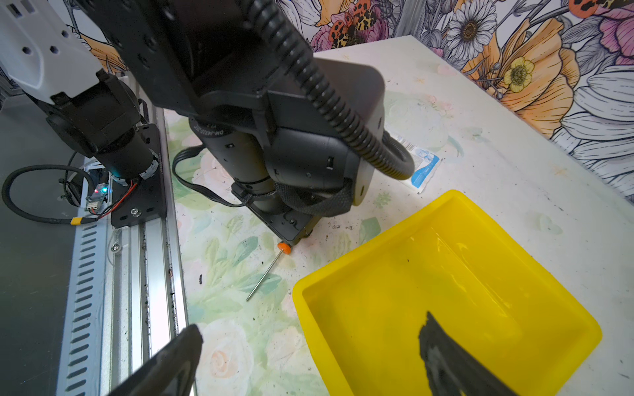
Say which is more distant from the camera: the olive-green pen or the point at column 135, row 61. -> not in this picture
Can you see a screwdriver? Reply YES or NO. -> YES
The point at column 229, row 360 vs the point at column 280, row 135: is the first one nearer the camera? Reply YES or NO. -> NO
